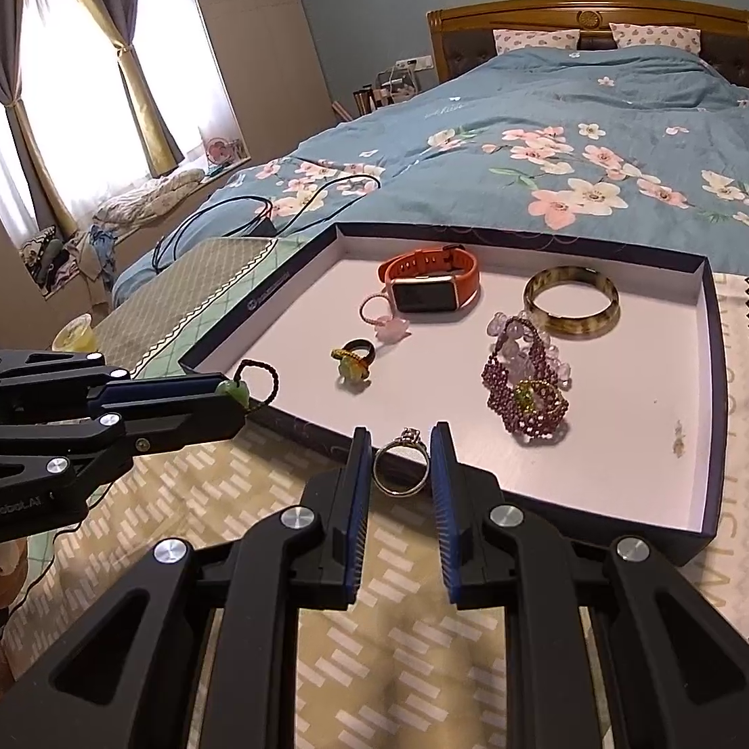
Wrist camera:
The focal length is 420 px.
camera-to-orange watch at column 427, row 280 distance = 10 in.
the pink charm at column 389, row 328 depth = 10 in.
